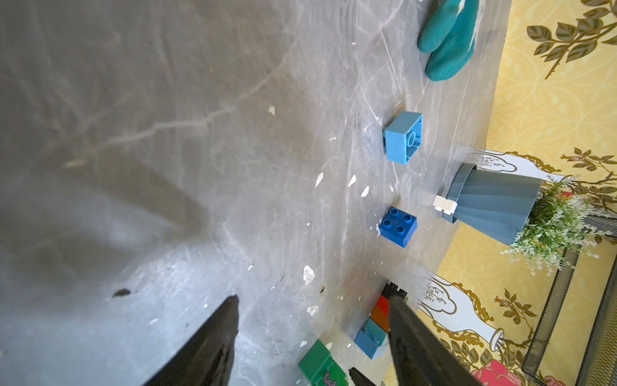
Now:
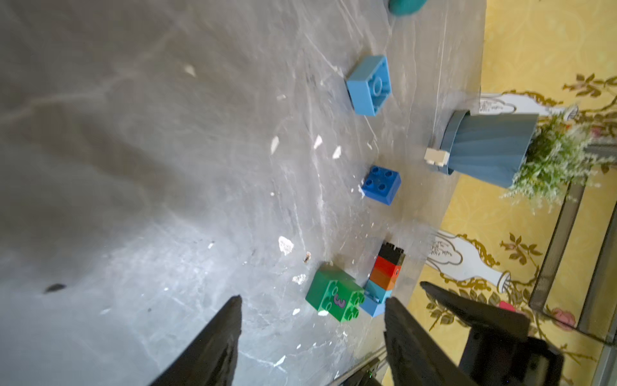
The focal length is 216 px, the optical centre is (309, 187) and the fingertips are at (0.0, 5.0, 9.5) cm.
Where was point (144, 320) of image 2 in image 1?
[180, 335]
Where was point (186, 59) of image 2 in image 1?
[271, 101]
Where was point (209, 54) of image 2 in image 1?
[288, 98]
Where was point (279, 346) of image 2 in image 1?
[282, 379]
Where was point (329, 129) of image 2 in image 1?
[363, 169]
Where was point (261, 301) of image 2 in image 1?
[277, 329]
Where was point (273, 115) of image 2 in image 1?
[324, 154]
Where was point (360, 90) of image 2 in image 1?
[397, 140]
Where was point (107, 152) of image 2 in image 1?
[195, 173]
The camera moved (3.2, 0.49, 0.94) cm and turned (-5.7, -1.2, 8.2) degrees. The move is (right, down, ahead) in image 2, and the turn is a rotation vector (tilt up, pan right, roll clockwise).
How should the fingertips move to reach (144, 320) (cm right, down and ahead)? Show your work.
In image 1: (180, 335)
Lens distortion: small
With the camera's turn undone = (180, 335) rotated by (5.7, 1.2, -8.2) degrees = (213, 319)
Parallax in x = 213 − 144 = 69 px
Pixels from centre = 213 − 309 = -96 px
Depth = (focal length × move right − pixels from centre × move ahead) / parallax = (216 × 3.2 − (-96) × 0.94) / 69 = (691.2 − (-90.24)) / 69 = 781.44 / 69 = 11.3 cm
Right of the camera ≈ -8.7 cm
Down from the camera ≈ 6.6 cm
Offset = (right, down, depth) − fingertips = (-8.7, 6.6, 11.3) − (0.0, 5.0, 9.5) = (-8.7, 1.6, 1.8) cm
If I closed now, would that point be between the fingertips? no
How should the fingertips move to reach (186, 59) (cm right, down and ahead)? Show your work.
In image 1: (271, 101)
Lens distortion: small
With the camera's turn undone = (271, 101) rotated by (5.7, 1.2, -8.2) degrees = (260, 82)
Parallax in x = 260 − 186 = 74 px
Pixels from centre = 260 − 309 = -49 px
Depth = (focal length × move right − pixels from centre × move ahead) / parallax = (216 × 3.2 − (-49) × 0.94) / 74 = (691.2 − (-46.06)) / 74 = 737.26 / 74 = 10.0 cm
Right of the camera ≈ -5.7 cm
Down from the camera ≈ -5.5 cm
Offset = (right, down, depth) − fingertips = (-5.7, -5.5, 10.0) − (0.0, 5.0, 9.5) = (-5.7, -10.5, 0.5) cm
If I closed now, would that point be between the fingertips? no
